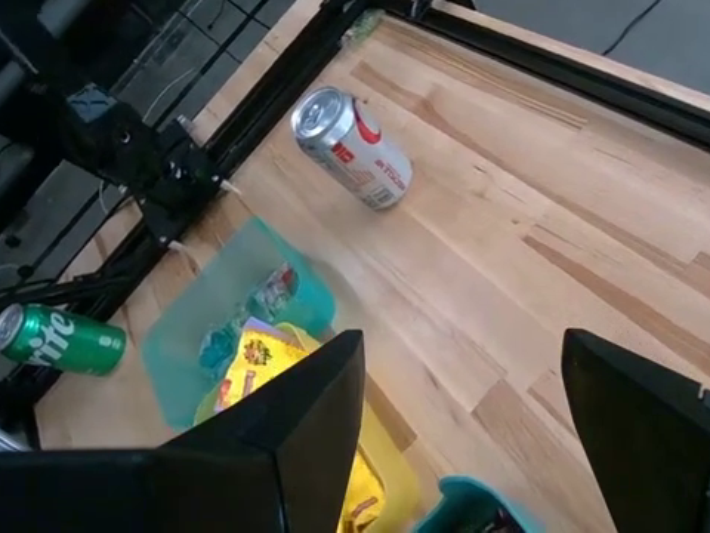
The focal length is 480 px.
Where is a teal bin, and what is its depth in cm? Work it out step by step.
Position in the image: (231, 319)
Edge pixels: (149, 370), (308, 262)
Apparent size = √((308 − 149)² + (370 − 262)²) = 192 px
Actual size ≈ 19.8 cm
Depth = focal length × actual size / apparent size = 480 × 19.8 / 192 = 49.5 cm
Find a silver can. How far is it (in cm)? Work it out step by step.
Position in the image: (351, 141)
Edge pixels: (303, 97), (401, 196)
Apparent size = √((401 − 303)² + (196 − 97)²) = 139 px
Actual size ≈ 12.9 cm
Depth = focal length × actual size / apparent size = 480 × 12.9 / 139 = 44.5 cm
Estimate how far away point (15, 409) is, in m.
0.643
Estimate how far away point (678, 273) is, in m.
0.346
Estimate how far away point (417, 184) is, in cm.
49.3
